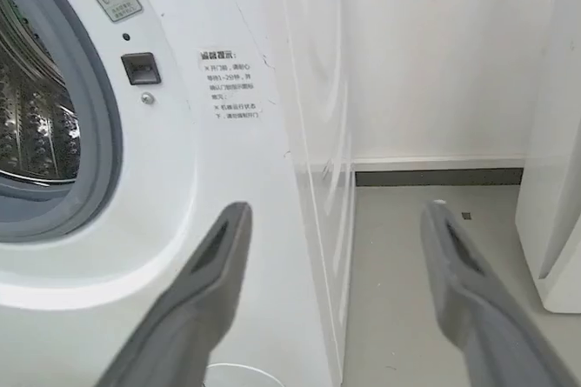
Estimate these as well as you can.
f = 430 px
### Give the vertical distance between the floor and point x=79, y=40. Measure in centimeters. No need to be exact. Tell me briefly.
Relative to the floor, the height of point x=79, y=40 is 51 centimeters.

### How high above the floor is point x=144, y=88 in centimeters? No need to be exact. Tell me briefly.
Measured up from the floor, point x=144, y=88 is at 47 centimeters.

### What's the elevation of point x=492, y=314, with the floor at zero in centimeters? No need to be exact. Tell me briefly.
Point x=492, y=314 is 51 centimeters above the floor.

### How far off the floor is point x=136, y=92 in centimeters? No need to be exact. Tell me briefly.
Relative to the floor, the height of point x=136, y=92 is 47 centimeters.

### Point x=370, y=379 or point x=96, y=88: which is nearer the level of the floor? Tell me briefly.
The one that's lower is point x=370, y=379.

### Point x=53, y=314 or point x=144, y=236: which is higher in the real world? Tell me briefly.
Of point x=53, y=314 and point x=144, y=236, point x=144, y=236 is higher.

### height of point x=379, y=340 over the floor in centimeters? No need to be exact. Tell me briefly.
Measured up from the floor, point x=379, y=340 is at 0 centimeters.

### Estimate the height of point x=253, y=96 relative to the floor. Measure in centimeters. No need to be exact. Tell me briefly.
Relative to the floor, the height of point x=253, y=96 is 47 centimeters.

